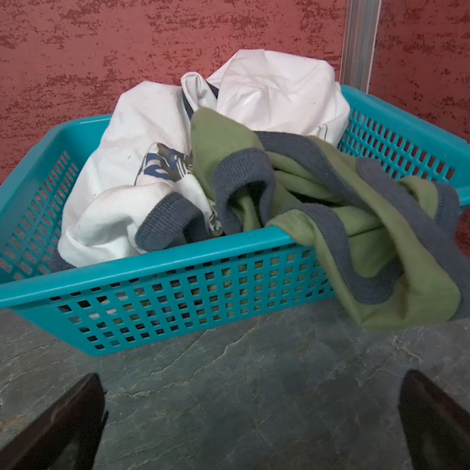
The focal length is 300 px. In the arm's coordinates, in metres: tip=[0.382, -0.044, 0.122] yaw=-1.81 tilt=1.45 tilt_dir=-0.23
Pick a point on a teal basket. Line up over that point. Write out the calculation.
Teal basket: pixel (113, 306)
Where the gripper would land: below the image
Offset right in the image ≈ -0.082 m
Offset up in the image ≈ 0.074 m
Image right, in the arm's axes = (cos(yaw), sin(yaw)) = (cos(-1.81), sin(-1.81)) = (-0.237, -0.972)
Image up, in the arm's axes = (-sin(yaw), cos(yaw)) = (0.972, -0.237)
Move = offset right × image right + offset up × image up = -0.082 × (-0.237, -0.972) + 0.074 × (0.972, -0.237) = (0.091, 0.062) m
Target = tip + move = (0.382, -0.044) + (0.091, 0.062) = (0.473, 0.018) m
Distance to move = √(0.091² + 0.062²) = 0.110 m
Lined up to begin with (within 0.02 m)? 0.110 ≥ 0.02, so no
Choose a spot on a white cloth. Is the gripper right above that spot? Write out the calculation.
White cloth: pixel (280, 93)
Where the gripper would land: below the image
Offset right in the image ≈ 0.042 m
Offset up in the image ≈ 0.303 m
Image right, in the arm's axes = (cos(yaw), sin(yaw)) = (cos(-1.81), sin(-1.81)) = (-0.237, -0.972)
Image up, in the arm's axes = (-sin(yaw), cos(yaw)) = (0.972, -0.237)
Move = offset right × image right + offset up × image up = 0.042 × (-0.237, -0.972) + 0.303 × (0.972, -0.237) = (0.285, -0.113) m
Target = tip + move = (0.382, -0.044) + (0.285, -0.113) = (0.667, -0.157) m
Distance to move = √(0.285² + (-0.113)²) = 0.307 m
Lined up (within 0.02 m)? 0.307 ≥ 0.02, so no
